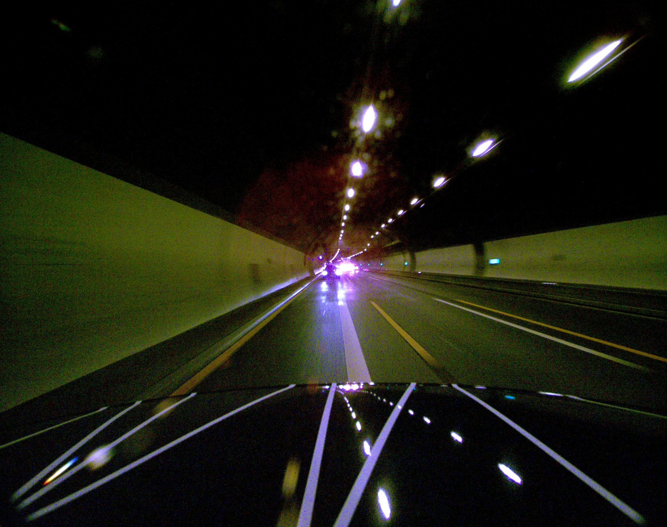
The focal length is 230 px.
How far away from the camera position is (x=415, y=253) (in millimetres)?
36745

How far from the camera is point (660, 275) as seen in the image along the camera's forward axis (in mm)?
9372

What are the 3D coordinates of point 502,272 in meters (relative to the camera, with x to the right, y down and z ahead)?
(13.01, 0.50, 18.12)

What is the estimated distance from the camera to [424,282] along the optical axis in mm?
18812

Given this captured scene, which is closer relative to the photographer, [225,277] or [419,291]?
[225,277]

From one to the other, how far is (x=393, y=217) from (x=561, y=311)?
23865mm

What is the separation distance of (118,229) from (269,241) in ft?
29.4

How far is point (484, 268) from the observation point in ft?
66.8

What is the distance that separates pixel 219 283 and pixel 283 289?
773cm

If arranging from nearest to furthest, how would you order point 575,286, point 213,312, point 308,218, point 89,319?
point 89,319 < point 213,312 < point 575,286 < point 308,218

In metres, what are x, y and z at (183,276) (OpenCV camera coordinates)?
(-3.77, 0.26, 5.83)

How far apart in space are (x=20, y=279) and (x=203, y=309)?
12.0 ft

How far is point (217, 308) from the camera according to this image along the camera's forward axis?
23.0 ft

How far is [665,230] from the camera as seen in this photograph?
9.14m

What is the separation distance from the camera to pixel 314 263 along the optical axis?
3936 centimetres

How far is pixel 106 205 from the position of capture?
12.5 ft

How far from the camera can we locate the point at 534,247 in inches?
599

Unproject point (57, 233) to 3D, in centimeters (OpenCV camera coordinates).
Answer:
(-376, -44, 318)

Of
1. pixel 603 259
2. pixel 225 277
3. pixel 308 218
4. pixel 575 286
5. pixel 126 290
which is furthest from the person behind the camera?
pixel 308 218

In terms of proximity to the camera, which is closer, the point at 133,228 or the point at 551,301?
the point at 133,228

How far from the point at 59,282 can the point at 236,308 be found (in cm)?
520

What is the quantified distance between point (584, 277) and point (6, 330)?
63.0 feet

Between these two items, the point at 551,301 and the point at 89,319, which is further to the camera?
the point at 551,301
